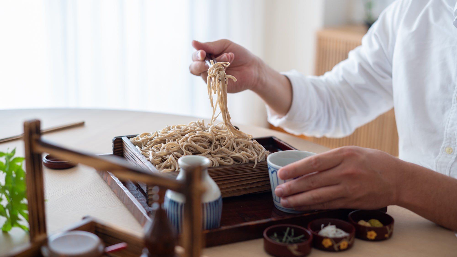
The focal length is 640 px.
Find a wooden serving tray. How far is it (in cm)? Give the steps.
Position in the image: (233, 212)
Edges: (100, 175), (386, 210)
Size in pixels = √((386 - 100)² + (210 - 175)²) = 288 px
True size ≈ 35.1 cm
Distance from the camera = focal length × true size / size in pixels = 640 × 35.1 / 288 = 78.0 cm
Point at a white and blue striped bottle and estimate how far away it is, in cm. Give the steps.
Position in the image: (206, 198)
Edges: (194, 155), (203, 229)
Size in pixels = √((203 - 194)² + (229 - 155)²) = 75 px
True size ≈ 8.3 cm
Distance from the camera = focal length × true size / size in pixels = 640 × 8.3 / 75 = 70.8 cm
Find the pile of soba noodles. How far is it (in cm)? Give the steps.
Position in the image: (203, 134)
Edges: (144, 154), (231, 124)
Size in pixels = √((231 - 144)² + (154 - 124)²) = 92 px
True size ≈ 12.8 cm
Distance from the camera = focal length × true size / size in pixels = 640 × 12.8 / 92 = 89.0 cm
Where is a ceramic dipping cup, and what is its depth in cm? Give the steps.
Position in the image: (277, 164)
Edges: (277, 208), (287, 150)
Size in pixels = √((287 - 277)² + (208 - 150)²) = 59 px
True size ≈ 7.5 cm
Distance from the camera = focal length × true size / size in pixels = 640 × 7.5 / 59 = 81.4 cm
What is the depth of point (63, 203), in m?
0.822
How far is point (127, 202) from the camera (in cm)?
80.8
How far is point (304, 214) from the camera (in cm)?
77.0
